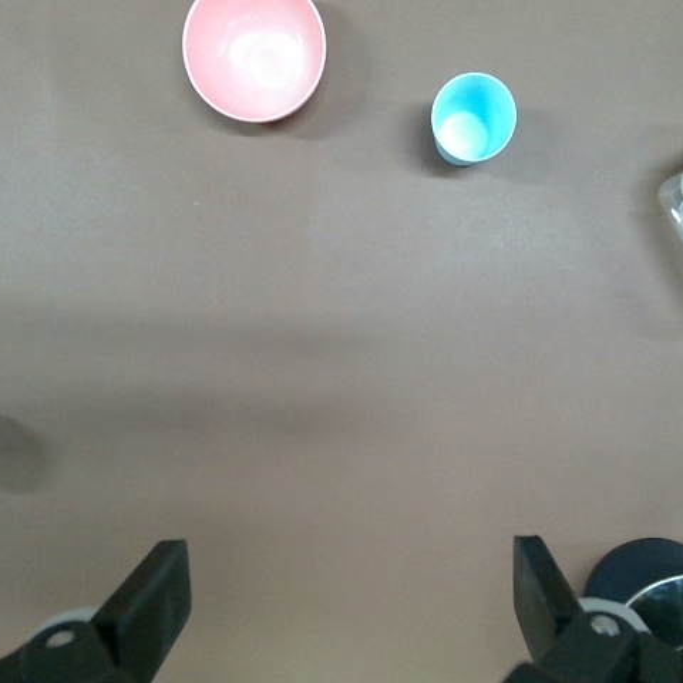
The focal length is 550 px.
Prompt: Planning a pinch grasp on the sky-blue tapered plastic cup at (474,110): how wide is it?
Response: Roughly 8.3 centimeters.

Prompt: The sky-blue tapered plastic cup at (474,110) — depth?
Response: Somewhere near 56.0 centimeters.

